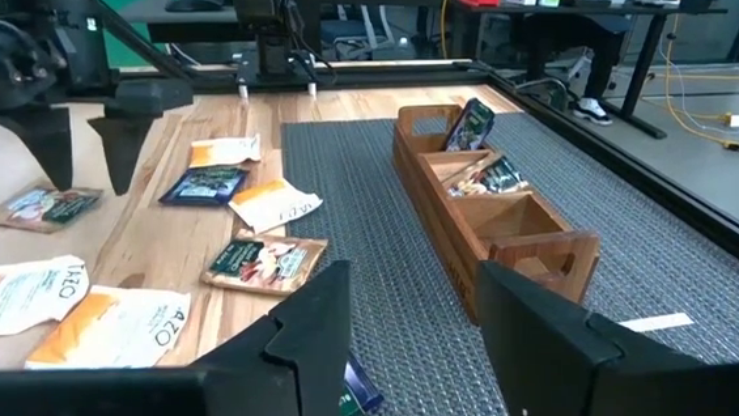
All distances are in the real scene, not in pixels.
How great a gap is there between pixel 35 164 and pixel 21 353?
0.291 metres

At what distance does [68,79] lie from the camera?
317 mm

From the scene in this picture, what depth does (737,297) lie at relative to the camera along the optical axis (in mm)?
299

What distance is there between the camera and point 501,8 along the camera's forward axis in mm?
2169

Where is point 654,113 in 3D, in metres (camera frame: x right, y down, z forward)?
(2.116, -0.704, 3.057)

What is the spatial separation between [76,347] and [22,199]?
0.751 feet

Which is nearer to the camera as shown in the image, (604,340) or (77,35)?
(604,340)

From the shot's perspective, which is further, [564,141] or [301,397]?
[564,141]

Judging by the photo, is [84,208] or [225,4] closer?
[84,208]

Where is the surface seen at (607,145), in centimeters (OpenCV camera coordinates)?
(27.9, -7.3, 48.6)

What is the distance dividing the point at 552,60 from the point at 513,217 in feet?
10.734

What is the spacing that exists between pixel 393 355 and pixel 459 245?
0.281ft

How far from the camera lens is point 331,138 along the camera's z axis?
0.533 meters

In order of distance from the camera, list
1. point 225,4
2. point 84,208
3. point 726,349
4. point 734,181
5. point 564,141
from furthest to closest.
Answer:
point 734,181
point 225,4
point 564,141
point 84,208
point 726,349

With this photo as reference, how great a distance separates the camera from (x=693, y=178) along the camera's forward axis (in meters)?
2.200

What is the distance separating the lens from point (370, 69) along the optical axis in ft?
2.514

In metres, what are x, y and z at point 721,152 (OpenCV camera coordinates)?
(2.124, -0.336, 2.475)

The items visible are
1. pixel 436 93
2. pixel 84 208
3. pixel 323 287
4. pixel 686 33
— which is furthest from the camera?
pixel 686 33

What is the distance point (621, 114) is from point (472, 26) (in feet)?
4.448

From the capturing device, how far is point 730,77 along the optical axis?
3885 mm

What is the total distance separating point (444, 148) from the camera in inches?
17.51

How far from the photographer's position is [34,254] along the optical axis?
1.082 ft

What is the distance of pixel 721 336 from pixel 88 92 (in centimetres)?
48.2
